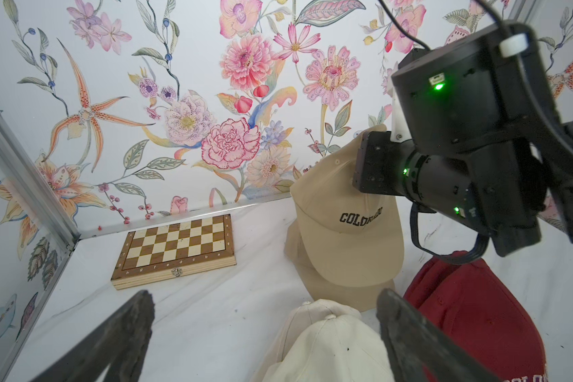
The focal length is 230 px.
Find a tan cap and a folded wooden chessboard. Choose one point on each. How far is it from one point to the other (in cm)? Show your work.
Tan cap: pixel (342, 229), depth ≈ 34.8 cm
Folded wooden chessboard: pixel (176, 251), depth ≈ 47.9 cm
Difference in the image plane ≈ 31.2 cm
Depth difference = 47.9 - 34.8 = 13.1 cm
Straight-line distance = √(difference in the image plane² + depth difference²) = √(31.2² + 13.1²) = 33.8 cm
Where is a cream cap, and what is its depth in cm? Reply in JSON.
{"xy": [328, 348], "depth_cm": 25.4}
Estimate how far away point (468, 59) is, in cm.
12.3
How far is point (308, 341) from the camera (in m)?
0.268
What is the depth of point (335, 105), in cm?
61.0
